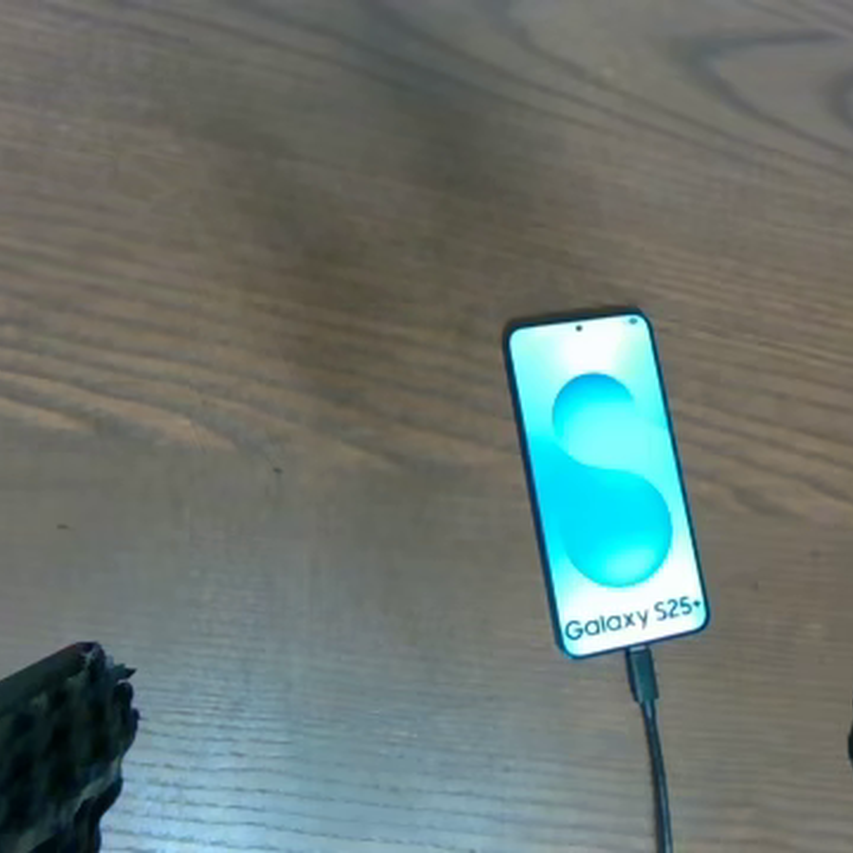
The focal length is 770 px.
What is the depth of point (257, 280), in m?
0.35
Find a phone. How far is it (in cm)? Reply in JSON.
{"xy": [626, 595], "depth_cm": 35.7}
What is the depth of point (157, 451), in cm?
33.1
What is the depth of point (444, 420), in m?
0.36
